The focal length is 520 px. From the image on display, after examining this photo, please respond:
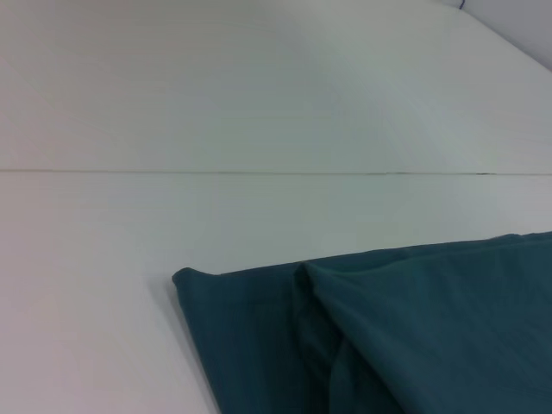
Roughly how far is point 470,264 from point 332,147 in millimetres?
166

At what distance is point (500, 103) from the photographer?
749 millimetres

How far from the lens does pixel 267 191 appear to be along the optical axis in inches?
16.03

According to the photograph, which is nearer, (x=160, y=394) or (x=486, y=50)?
(x=160, y=394)

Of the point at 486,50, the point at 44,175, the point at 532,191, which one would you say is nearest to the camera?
the point at 44,175

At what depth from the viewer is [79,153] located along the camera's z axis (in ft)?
1.23

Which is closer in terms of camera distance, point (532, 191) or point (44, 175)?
point (44, 175)

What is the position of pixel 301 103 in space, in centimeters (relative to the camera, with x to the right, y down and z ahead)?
(3.3, -11.3, 55.0)

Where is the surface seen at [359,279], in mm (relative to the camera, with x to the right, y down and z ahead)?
(52, 41, 310)

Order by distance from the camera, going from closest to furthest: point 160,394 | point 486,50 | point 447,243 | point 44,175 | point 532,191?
point 160,394
point 44,175
point 447,243
point 532,191
point 486,50

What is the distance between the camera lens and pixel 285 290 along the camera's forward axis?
324 mm

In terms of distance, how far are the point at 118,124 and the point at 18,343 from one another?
0.21 m

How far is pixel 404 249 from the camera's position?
0.40 m

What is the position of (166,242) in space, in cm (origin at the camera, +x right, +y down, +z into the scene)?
(-6.5, 2.0, 33.2)

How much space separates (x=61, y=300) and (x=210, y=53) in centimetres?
37.2

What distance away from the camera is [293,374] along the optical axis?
280 millimetres

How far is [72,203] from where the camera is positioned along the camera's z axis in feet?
1.09

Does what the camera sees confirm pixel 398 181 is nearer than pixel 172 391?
No

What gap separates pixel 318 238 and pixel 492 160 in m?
0.30

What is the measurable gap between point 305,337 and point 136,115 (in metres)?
0.24

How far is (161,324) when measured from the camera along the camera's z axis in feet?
0.93

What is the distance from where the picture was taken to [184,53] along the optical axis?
55.4 cm

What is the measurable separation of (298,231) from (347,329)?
0.390ft
